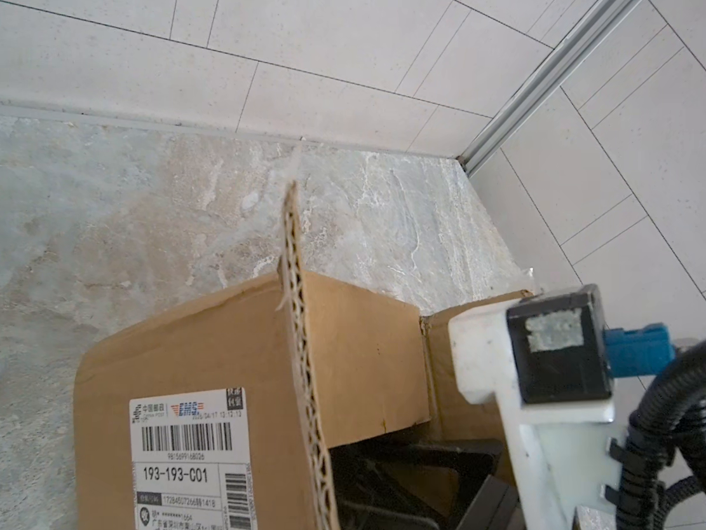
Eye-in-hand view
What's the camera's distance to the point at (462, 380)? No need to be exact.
Approx. 14 cm
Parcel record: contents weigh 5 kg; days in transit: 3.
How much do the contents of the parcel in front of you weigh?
The contents of the parcel weigh 5 kg.
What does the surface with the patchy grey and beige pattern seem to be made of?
It seems to be made of stone or stone-look tile.
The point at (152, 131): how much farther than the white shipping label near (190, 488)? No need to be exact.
Approx. 32 cm
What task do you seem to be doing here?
You seem to be reaching towards a parcel, perhaps to handle it or what's inside.
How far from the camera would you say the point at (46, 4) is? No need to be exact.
Approx. 38 cm
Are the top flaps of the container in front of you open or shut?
Open.
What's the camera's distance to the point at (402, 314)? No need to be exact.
Approx. 22 cm
